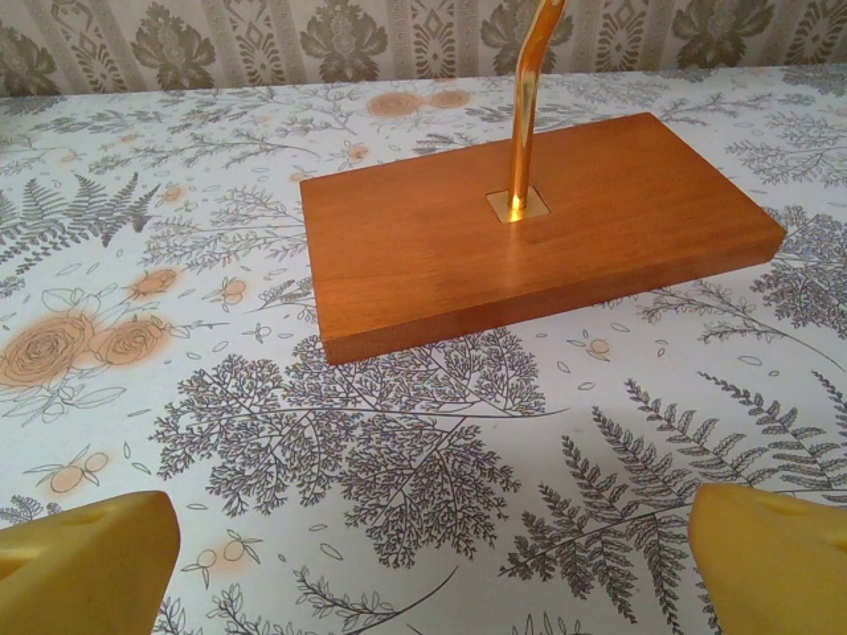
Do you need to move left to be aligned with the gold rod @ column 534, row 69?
no
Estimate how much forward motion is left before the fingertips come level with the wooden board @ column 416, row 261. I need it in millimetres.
155 mm.
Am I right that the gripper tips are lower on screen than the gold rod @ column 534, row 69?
Yes.
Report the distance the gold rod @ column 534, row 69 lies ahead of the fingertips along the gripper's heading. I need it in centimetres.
Estimated 15.3 cm.
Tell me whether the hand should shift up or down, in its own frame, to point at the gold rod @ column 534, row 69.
Move up.
